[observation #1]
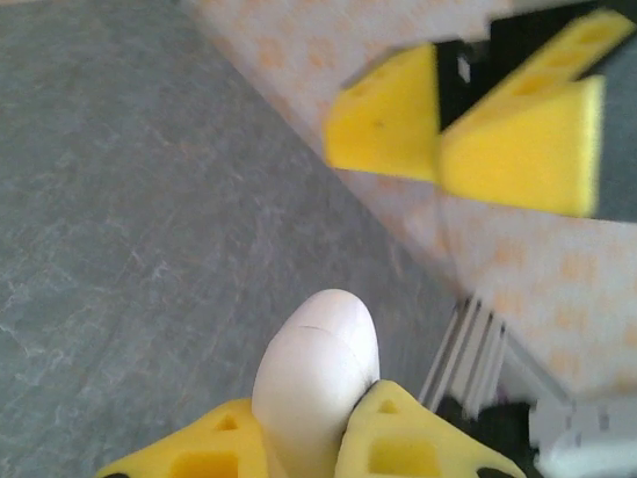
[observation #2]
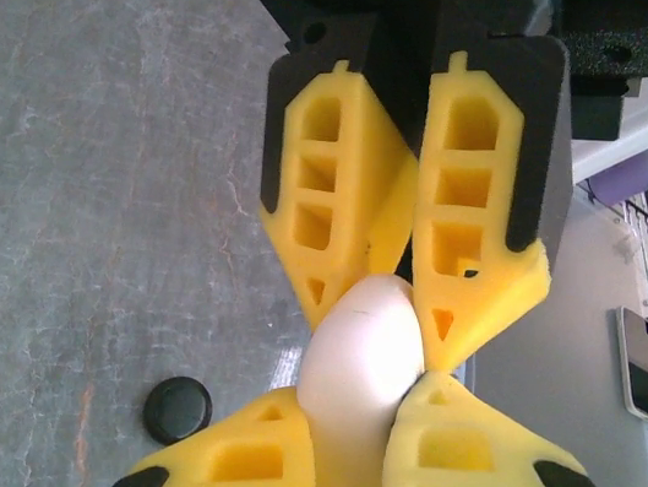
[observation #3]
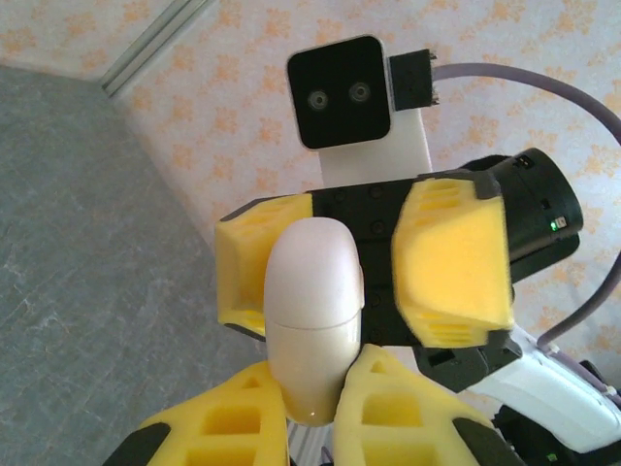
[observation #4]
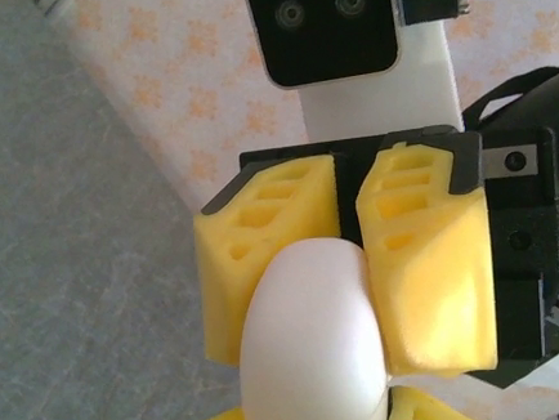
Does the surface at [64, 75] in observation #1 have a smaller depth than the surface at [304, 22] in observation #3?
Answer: yes
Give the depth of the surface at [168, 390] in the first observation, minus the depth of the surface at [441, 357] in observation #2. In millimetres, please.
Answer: 321
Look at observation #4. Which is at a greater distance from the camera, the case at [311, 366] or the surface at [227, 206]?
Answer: surface at [227, 206]
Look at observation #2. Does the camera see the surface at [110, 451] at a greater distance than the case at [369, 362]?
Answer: yes
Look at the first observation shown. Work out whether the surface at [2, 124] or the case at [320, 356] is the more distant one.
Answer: surface at [2, 124]
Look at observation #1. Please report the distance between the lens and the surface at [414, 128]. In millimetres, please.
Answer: 185
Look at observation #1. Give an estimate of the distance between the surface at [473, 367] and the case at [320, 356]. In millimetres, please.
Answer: 675
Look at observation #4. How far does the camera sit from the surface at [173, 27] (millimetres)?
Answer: 762
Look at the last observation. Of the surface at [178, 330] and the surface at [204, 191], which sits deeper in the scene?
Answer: surface at [204, 191]
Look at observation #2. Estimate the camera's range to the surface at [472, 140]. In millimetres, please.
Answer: 101
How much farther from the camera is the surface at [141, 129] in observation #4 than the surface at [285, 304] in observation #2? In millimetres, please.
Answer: 359
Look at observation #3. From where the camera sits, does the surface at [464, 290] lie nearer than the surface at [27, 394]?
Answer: yes
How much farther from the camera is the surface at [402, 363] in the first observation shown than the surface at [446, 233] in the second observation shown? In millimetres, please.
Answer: 512
